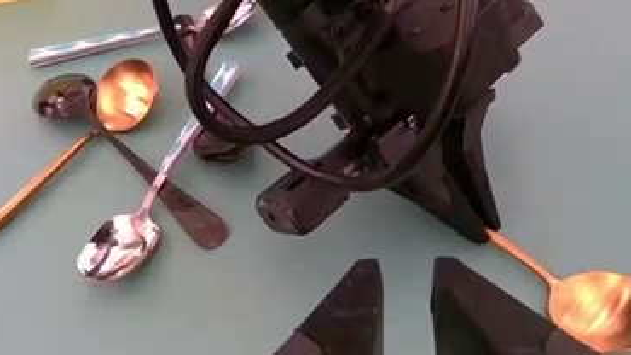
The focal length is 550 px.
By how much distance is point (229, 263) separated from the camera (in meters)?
0.32

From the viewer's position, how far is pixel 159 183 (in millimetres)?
344

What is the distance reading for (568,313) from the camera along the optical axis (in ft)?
0.91

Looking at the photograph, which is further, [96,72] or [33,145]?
[96,72]

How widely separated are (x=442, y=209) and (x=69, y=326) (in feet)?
0.70

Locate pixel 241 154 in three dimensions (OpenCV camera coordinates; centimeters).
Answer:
(-4.6, -1.4, 35.2)

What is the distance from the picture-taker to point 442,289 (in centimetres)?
9.1

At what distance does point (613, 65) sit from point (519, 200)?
0.14 metres

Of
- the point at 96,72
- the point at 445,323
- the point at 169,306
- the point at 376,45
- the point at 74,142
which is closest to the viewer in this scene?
the point at 445,323

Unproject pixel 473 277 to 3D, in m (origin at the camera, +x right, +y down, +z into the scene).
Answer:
(0.027, 0.017, 0.093)

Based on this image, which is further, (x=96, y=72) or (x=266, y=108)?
(x=96, y=72)

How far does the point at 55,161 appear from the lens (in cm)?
36.5

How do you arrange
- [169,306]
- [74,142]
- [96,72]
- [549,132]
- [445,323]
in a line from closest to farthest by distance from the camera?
[445,323] < [169,306] < [549,132] < [74,142] < [96,72]

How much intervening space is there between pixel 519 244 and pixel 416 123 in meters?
0.10

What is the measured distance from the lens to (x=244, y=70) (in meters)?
0.41

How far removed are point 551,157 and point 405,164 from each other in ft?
0.49

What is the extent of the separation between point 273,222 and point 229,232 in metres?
0.08

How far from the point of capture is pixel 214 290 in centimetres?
30.8

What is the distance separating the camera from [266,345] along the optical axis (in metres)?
0.29

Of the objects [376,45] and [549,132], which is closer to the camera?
[376,45]

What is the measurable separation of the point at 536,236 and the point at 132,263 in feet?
0.74

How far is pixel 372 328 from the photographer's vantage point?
0.07 m

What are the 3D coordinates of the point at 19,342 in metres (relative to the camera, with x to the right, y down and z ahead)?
(-0.160, 0.089, 0.301)
